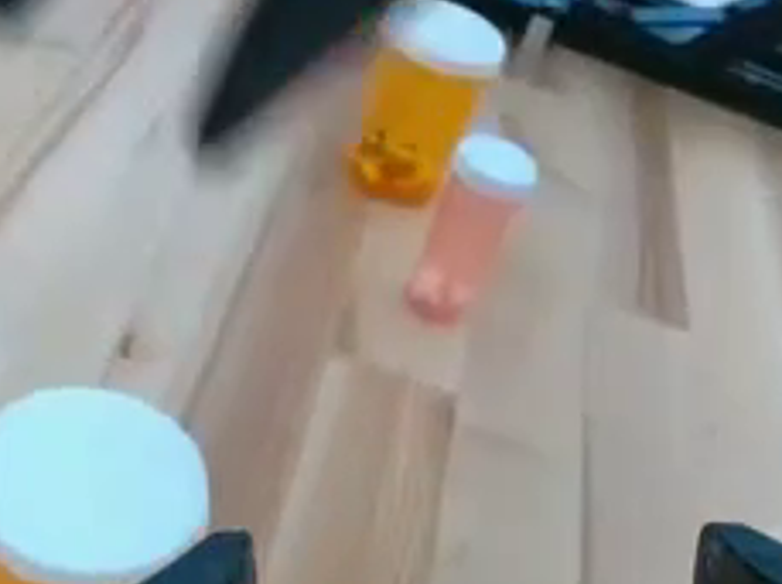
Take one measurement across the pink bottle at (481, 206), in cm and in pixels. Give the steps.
Physical span ≈ 6.7 cm
Endpoints: (440, 324), (505, 141)
Apparent span = √((505 - 440)² + (324 - 141)²) = 194 px
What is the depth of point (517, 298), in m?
0.408
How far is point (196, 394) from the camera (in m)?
0.324
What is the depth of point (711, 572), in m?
0.101
